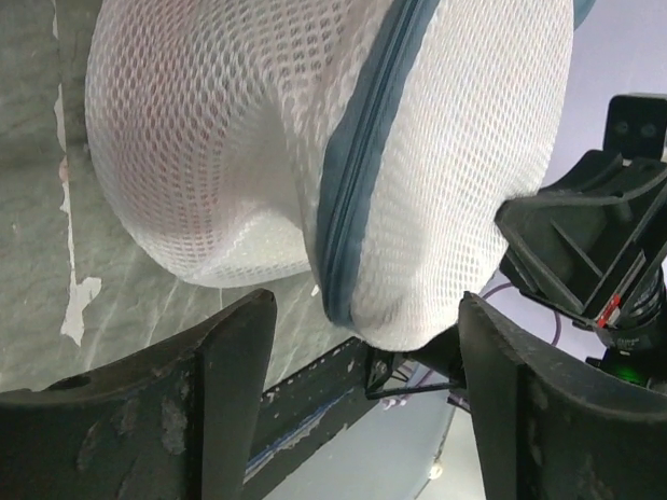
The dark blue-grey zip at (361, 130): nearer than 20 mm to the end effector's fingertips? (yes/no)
No
